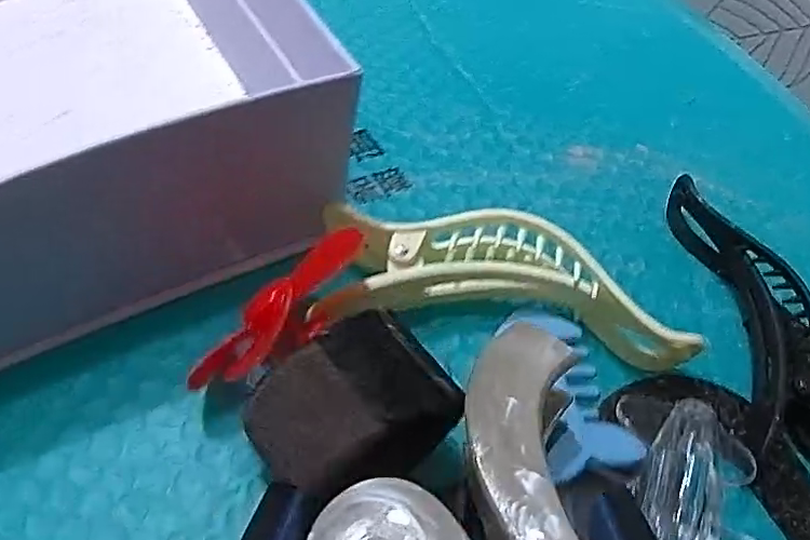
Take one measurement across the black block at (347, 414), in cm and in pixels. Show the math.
True span ≈ 4.1 cm
Edges: (264, 464), (435, 362)
Span in the image = √((435 − 264)² + (464 − 362)²) = 199 px
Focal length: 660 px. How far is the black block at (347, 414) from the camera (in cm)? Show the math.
Depth = focal length × true span ÷ span in the image = 660 × 4.1 ÷ 199 = 13.6 cm
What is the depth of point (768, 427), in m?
0.168
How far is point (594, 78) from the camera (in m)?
0.273
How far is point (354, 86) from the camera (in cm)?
15.1
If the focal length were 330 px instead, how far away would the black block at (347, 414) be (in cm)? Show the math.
Depth = focal length × true span ÷ span in the image = 330 × 4.1 ÷ 199 = 6.8 cm
